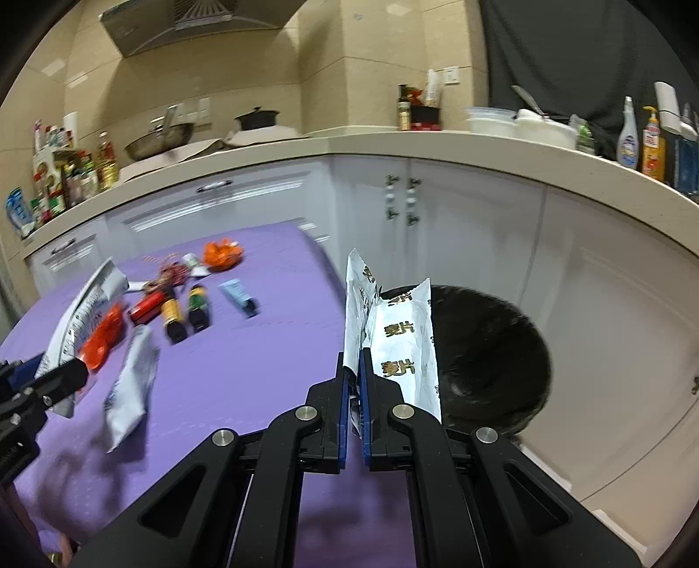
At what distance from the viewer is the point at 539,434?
0.446 metres

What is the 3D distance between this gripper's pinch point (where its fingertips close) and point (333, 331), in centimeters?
10.3

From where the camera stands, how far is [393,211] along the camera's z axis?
2.237ft

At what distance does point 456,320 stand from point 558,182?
0.280m

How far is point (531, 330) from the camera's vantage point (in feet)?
1.027

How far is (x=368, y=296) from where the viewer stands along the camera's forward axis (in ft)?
0.546

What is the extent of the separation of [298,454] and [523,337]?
369mm

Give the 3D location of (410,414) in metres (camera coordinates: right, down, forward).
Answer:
(0.018, 0.037, 0.076)

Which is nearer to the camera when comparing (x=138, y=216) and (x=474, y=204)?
(x=474, y=204)

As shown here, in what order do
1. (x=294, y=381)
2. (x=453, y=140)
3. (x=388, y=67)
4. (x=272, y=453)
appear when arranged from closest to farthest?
1. (x=272, y=453)
2. (x=294, y=381)
3. (x=453, y=140)
4. (x=388, y=67)

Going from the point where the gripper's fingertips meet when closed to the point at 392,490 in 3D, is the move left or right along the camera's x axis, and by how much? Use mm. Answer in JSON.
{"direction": "right", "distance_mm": 20}

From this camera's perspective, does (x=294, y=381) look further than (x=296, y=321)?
No

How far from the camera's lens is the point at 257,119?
0.887 m

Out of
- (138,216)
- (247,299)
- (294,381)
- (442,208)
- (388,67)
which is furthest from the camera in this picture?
(388,67)

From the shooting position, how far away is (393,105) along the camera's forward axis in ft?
3.128

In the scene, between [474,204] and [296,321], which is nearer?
[296,321]

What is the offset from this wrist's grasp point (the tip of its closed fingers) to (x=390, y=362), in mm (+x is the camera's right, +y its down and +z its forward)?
(18, 0, 9)

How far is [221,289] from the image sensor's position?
0.295 meters

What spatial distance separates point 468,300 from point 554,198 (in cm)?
22.9

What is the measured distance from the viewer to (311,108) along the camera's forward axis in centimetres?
110.7

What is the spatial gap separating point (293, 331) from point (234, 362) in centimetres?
5.9

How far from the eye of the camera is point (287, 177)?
2.759 feet

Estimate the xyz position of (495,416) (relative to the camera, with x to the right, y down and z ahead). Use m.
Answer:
(0.213, 0.183, 0.332)

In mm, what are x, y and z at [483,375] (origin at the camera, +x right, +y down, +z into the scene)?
(221, 137, 404)

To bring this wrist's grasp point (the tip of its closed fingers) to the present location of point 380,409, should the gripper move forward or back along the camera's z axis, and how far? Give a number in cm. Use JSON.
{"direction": "back", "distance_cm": 4.6}

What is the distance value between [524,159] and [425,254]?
0.365 m

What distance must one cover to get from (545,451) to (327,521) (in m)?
0.627
